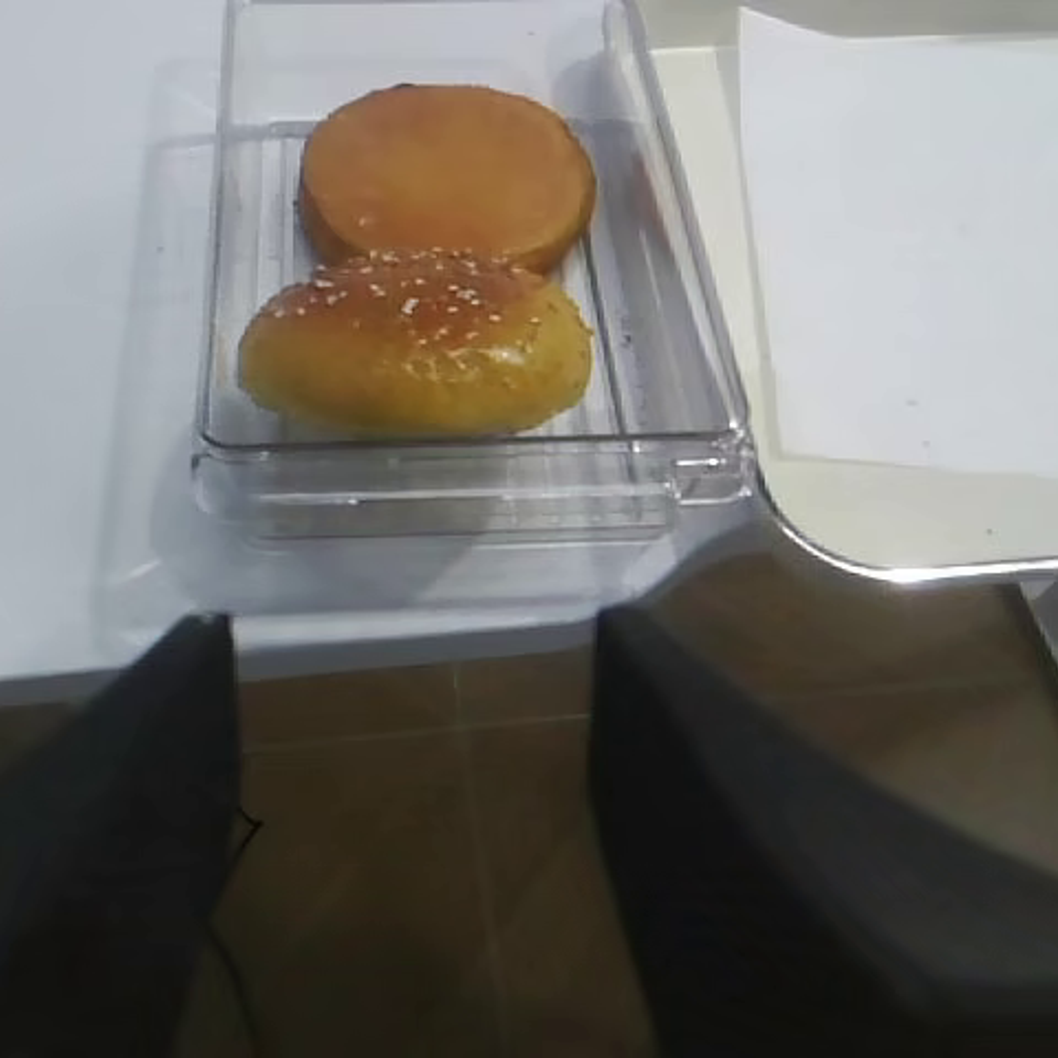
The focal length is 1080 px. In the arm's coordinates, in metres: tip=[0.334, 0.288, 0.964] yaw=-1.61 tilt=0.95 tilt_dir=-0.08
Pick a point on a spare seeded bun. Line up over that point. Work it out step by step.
Spare seeded bun: pixel (419, 342)
Where the gripper would land: (369, 954)
Error right in the image: about 0.008 m
Error up in the image: about 0.122 m
Image right, in the arm's axes = (cos(yaw), sin(yaw)) = (cos(-1.61), sin(-1.61)) = (-0.039, -0.999)
Image up, in the arm's axes = (-sin(yaw), cos(yaw)) = (0.999, -0.039)
Move = error right * image right + error up * image up = 0.008 * (-0.039, -0.999) + 0.122 * (0.999, -0.039) = (0.122, -0.013) m
Target = tip + move = (0.334, 0.288) + (0.122, -0.013) = (0.456, 0.275) m
Distance to move = sqrt(0.122^2 + (-0.013)^2) = 0.123 m
Lined up before moving (within 0.02 m)? 0.123 >= 0.02, so no
